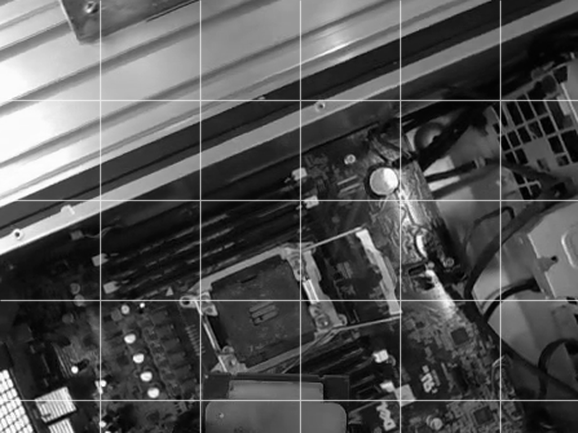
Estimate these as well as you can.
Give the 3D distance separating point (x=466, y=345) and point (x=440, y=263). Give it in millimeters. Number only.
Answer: 62
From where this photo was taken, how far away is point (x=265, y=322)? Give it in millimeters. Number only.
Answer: 355
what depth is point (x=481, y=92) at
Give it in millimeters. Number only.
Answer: 377
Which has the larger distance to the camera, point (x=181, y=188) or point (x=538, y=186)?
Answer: point (x=538, y=186)
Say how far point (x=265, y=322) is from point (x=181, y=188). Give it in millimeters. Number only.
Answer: 111
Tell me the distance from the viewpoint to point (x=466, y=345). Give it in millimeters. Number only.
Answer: 371
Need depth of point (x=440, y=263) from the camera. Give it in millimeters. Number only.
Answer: 372
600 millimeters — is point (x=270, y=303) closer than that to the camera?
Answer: yes
